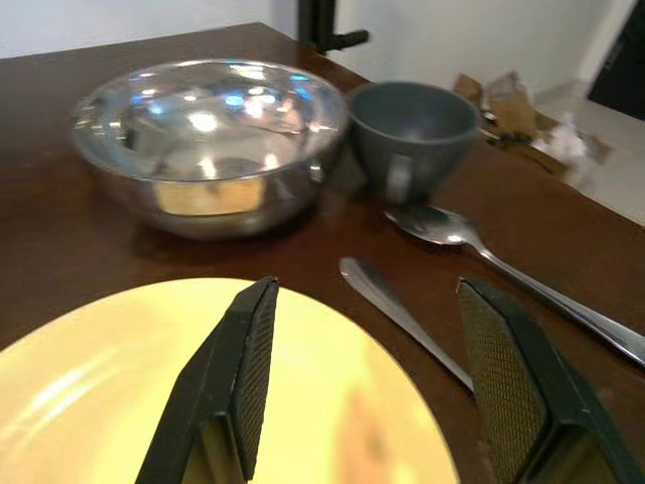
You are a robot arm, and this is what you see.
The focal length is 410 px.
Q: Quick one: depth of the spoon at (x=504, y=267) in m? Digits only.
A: 0.240
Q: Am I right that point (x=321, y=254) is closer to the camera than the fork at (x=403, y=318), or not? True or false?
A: false
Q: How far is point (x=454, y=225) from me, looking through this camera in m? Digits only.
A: 0.256
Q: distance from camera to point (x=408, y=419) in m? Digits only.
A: 0.159
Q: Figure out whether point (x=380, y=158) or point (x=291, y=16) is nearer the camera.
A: point (x=380, y=158)
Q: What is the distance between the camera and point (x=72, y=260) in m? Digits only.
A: 0.239
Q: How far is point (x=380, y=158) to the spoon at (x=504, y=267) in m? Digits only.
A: 0.099
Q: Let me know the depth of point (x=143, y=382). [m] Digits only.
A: 0.175
